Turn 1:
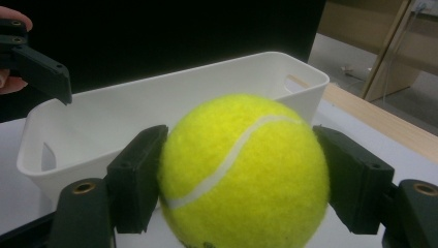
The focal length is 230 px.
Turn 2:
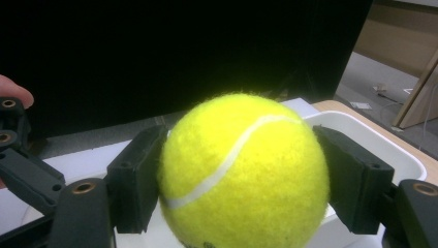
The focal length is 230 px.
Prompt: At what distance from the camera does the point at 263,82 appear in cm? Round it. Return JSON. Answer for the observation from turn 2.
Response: {"value_cm": 122}

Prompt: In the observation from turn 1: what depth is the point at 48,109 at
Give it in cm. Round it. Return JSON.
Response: {"value_cm": 20}

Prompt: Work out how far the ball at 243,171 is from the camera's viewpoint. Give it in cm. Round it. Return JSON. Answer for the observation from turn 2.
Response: {"value_cm": 6}

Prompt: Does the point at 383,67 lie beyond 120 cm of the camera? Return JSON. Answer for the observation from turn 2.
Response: {"value": true}

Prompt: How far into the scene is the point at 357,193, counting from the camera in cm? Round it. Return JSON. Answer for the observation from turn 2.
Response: {"value_cm": 6}

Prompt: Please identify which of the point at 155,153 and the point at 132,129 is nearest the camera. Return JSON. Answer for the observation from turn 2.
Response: {"value": "point at 155,153"}

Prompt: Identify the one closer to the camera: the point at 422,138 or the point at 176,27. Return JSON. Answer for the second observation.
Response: {"value": "point at 176,27"}

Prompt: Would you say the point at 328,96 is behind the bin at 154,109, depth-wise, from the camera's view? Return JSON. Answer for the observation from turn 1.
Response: {"value": true}

